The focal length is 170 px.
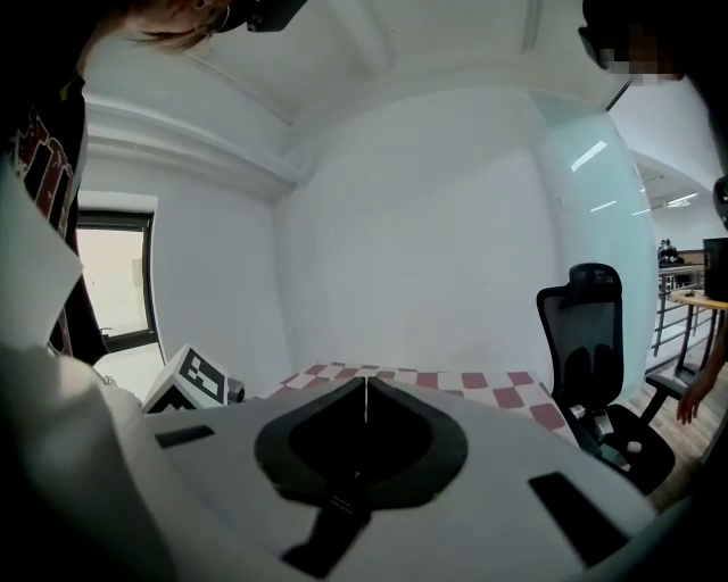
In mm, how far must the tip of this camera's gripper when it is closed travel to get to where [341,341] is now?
1342

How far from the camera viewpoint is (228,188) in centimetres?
120.8

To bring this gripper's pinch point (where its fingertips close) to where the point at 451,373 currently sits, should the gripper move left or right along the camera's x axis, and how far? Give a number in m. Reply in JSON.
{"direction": "right", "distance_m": 0.283}

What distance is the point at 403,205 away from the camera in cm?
110.5

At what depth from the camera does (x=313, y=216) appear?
1.418 m

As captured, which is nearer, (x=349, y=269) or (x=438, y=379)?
(x=438, y=379)

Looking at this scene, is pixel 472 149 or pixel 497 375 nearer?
pixel 497 375

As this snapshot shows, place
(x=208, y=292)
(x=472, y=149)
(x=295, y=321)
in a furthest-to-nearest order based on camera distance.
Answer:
(x=295, y=321) > (x=208, y=292) > (x=472, y=149)

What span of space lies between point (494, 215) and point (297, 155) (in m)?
1.901

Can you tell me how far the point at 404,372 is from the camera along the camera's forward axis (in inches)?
21.30

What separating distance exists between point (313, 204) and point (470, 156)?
1.296 metres

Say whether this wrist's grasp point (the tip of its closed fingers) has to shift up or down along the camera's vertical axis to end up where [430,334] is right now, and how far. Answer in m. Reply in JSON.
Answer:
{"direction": "down", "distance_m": 0.255}

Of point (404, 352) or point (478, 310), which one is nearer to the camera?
point (478, 310)

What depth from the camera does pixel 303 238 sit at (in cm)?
148.0

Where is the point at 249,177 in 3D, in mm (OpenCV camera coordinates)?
(-1034, -1004, 1221)

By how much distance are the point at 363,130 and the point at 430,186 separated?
0.840 metres

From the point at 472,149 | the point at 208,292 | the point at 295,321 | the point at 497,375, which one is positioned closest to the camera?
the point at 497,375

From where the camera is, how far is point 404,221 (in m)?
1.113

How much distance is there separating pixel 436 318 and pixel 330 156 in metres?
1.622

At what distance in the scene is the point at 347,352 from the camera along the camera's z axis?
4.479ft

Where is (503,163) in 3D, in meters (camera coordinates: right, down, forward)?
(0.925, -0.840, 0.801)

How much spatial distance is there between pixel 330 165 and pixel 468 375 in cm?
173.6

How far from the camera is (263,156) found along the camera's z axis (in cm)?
110.6

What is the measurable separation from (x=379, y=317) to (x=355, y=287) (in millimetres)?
292

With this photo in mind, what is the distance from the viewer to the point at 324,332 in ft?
4.743

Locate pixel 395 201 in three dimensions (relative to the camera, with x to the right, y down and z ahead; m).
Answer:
(0.218, -0.617, 1.126)

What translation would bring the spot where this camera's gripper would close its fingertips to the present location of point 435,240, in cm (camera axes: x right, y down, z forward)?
(46.4, -36.9, 93.8)
